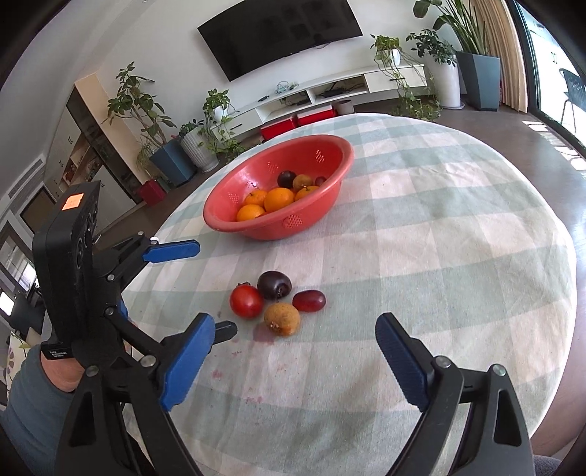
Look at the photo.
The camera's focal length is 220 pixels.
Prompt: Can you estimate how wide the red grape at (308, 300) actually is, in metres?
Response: 0.018 metres

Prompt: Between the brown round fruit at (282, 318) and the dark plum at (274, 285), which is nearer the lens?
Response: The brown round fruit

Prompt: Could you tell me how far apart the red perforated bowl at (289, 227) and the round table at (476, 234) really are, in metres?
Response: 0.183 metres

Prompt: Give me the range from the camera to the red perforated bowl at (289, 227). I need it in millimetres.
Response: 221 millimetres

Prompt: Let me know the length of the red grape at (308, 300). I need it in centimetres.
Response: 2.7 centimetres

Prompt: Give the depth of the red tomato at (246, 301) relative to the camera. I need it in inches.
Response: 7.3 inches

